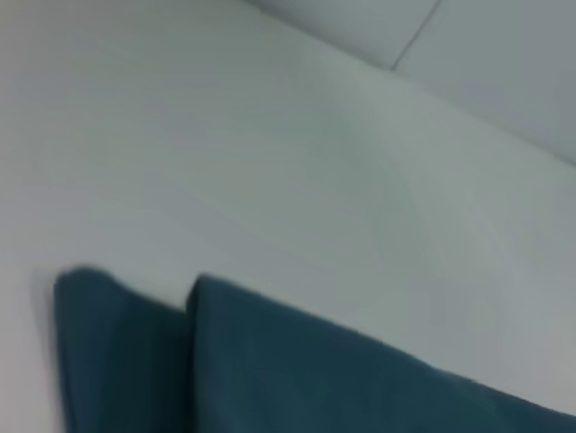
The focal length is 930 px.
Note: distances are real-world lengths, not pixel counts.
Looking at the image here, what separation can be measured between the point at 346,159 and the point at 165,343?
0.39m

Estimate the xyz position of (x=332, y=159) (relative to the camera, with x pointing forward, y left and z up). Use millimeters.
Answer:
(741, -36, 46)

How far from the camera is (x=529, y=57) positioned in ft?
3.92

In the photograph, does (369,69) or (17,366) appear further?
(369,69)

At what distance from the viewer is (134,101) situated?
608 mm

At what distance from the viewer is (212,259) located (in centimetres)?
49.1

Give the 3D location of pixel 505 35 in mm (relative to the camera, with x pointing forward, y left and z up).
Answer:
(1164, -270, 226)

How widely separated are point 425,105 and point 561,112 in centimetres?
26.3

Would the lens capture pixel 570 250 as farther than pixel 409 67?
No

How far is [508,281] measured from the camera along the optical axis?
0.74m

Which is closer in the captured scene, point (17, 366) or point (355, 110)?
point (17, 366)

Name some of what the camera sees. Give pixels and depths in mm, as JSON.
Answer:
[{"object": "table", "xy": [78, 101], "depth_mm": 558}]

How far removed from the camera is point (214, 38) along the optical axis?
2.738 feet

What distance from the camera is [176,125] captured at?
0.62 m

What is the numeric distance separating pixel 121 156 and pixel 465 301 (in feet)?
0.88

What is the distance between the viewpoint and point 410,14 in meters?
1.10

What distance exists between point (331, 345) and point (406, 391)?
47 millimetres

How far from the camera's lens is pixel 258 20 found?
986 mm
